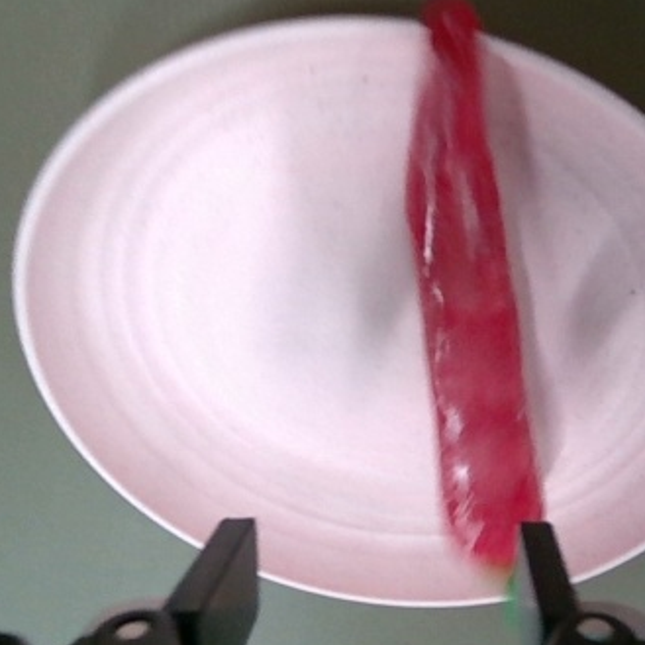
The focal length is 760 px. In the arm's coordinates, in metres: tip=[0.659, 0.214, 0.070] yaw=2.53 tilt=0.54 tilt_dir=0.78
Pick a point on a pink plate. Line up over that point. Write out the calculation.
Pink plate: pixel (232, 342)
Spot straight below the gripper: (420, 347)
Gap right in the picture ≈ -0.057 m
Gap up in the picture ≈ -0.002 m
Picture right, in the arm's axes = (cos(yaw), sin(yaw)) = (cos(2.53), sin(2.53)) = (-0.819, 0.574)
Picture up, in the arm's axes = (-sin(yaw), cos(yaw)) = (-0.574, -0.819)
Move = gap right × picture right + gap up × picture up = -0.057 × (-0.819, 0.574) + (-0.002) × (-0.574, -0.819) = (0.048, -0.031) m
Goal = tip + move = (0.659, 0.214) + (0.048, -0.031) = (0.707, 0.183) m
Length of the move = √(0.048² + (-0.031)²) = 0.057 m
Lined up to begin with (within 0.02 m)? 0.057 ≥ 0.02, so no
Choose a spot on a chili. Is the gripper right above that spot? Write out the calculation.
Chili: pixel (473, 320)
Spot straight below the gripper: (420, 347)
Gap right in the picture ≈ 0.016 m
Gap up in the picture ≈ 0.025 m
Picture right, in the arm's axes = (cos(yaw), sin(yaw)) = (cos(2.53), sin(2.53)) = (-0.819, 0.574)
Picture up, in the arm's axes = (-sin(yaw), cos(yaw)) = (-0.574, -0.819)
Move = gap right × picture right + gap up × picture up = 0.016 × (-0.819, 0.574) + 0.025 × (-0.574, -0.819) = (-0.027, -0.011) m
Goal = tip + move = (0.659, 0.214) + (-0.027, -0.011) = (0.632, 0.203) m
Length of the move = √((-0.027)² + (-0.011)²) = 0.029 m
Lined up (within 0.02 m)? 0.029 ≥ 0.02, so no
